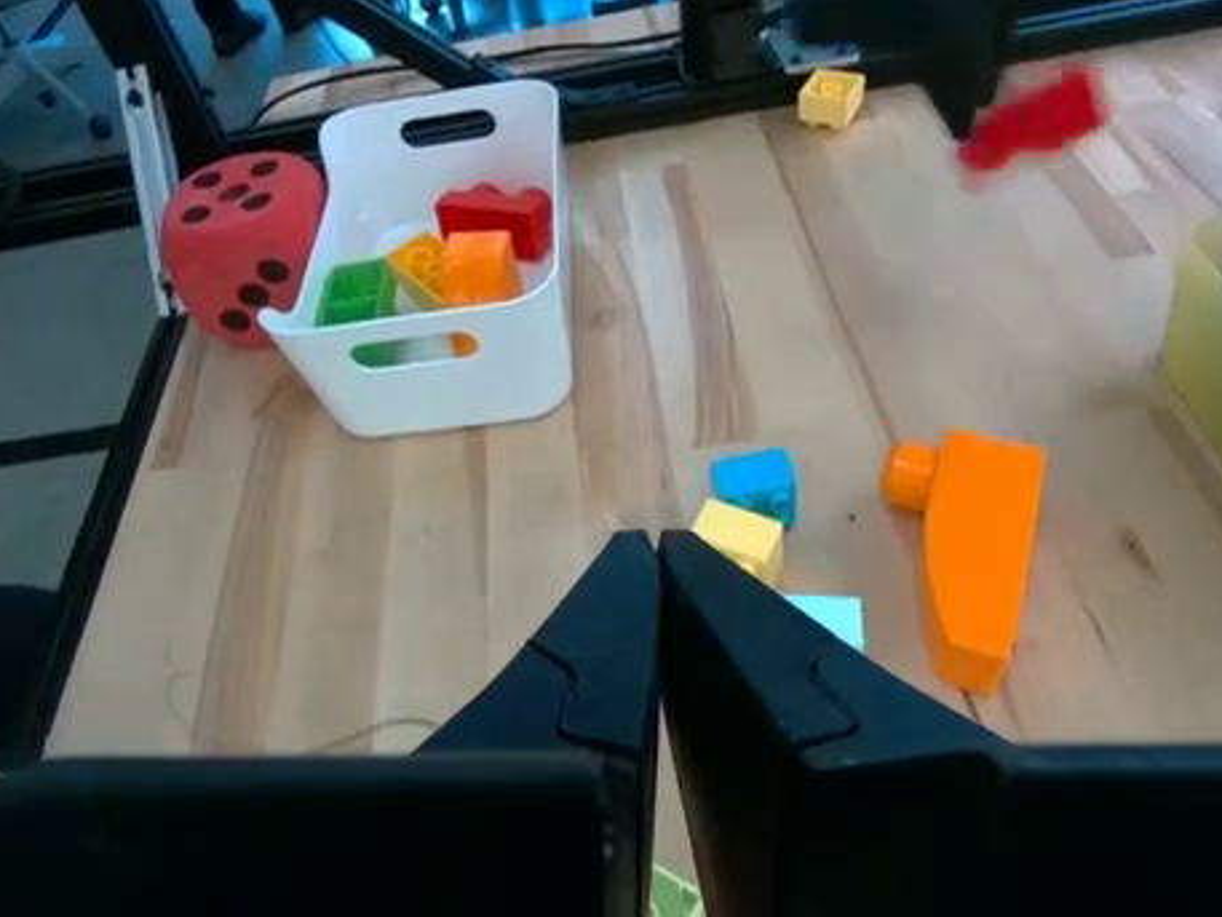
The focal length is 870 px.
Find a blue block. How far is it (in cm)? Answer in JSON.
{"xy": [755, 485], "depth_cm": 34.7}
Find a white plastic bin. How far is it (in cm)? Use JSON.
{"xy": [504, 383], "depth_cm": 40.9}
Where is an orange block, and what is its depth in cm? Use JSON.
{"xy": [969, 485], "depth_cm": 33.1}
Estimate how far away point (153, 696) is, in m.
0.36
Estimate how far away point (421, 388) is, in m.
0.41
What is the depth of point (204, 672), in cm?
36.5
